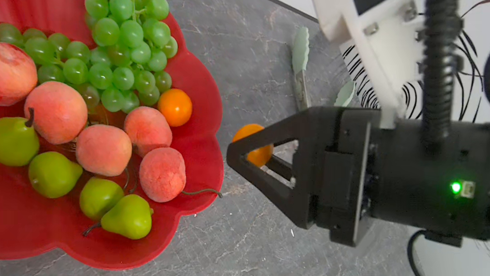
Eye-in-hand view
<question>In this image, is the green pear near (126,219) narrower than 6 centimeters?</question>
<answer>Yes.</answer>
